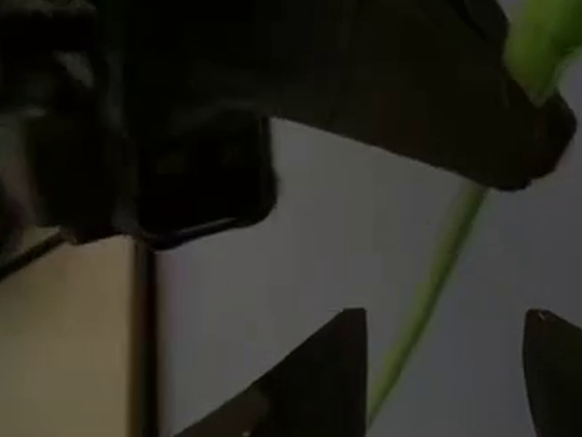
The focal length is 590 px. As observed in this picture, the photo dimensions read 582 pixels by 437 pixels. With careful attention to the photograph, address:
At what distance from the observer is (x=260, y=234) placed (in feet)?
1.77

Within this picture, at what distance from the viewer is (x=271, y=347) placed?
1.588 feet

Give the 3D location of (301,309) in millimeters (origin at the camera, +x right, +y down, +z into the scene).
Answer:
(10, 73, 475)

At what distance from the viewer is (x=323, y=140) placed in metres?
0.53

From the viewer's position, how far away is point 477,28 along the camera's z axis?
0.10 meters

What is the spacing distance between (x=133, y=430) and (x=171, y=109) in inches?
18.71

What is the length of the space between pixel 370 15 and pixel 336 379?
0.06m

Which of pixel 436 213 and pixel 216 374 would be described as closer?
pixel 436 213

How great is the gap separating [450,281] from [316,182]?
0.551 feet

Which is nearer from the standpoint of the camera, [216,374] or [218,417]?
[218,417]

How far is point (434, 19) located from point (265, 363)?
42.0 cm

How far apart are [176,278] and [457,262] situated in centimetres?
30.8

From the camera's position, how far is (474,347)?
36.1 cm

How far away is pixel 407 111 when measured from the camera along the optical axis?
97 mm

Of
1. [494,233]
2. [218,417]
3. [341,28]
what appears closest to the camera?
[218,417]

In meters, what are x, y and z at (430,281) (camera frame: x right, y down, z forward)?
(0.097, 0.044, 0.399)

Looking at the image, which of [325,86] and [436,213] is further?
[436,213]

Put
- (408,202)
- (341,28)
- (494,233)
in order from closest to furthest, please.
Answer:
(341,28) < (494,233) < (408,202)

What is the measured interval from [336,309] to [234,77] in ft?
1.14

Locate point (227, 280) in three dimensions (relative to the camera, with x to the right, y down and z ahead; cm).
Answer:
(-5.5, 5.6, 55.0)

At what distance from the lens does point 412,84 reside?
9.5 cm

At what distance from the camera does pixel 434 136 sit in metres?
0.10

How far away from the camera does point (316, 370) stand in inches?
3.15
